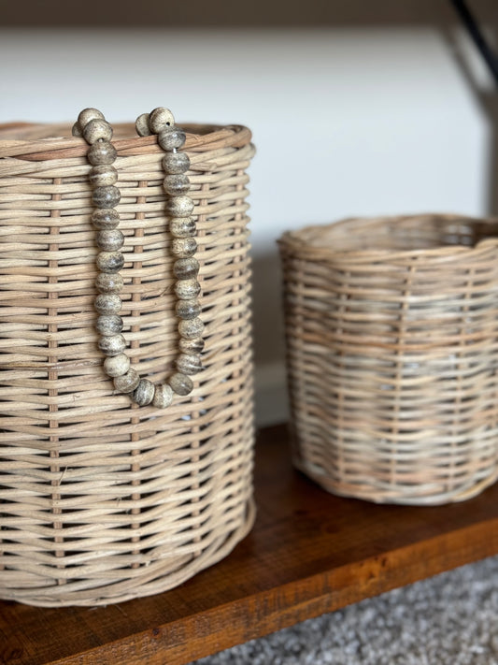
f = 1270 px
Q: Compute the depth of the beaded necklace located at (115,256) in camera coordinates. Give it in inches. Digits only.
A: 32.3
